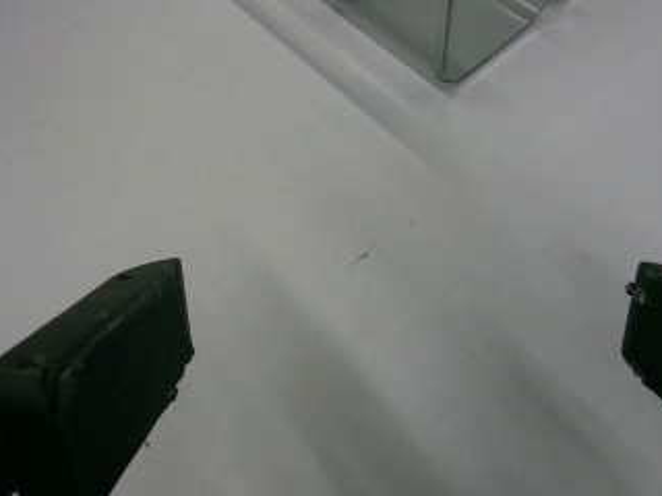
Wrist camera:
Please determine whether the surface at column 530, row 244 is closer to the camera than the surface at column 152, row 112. Yes.
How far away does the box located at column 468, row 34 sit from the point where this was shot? It's 16.6 cm away.
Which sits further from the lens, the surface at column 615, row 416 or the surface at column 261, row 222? It's the surface at column 261, row 222.
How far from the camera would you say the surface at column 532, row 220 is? It's roughly 13.4 cm from the lens.
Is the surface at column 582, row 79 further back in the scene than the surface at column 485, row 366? Yes.
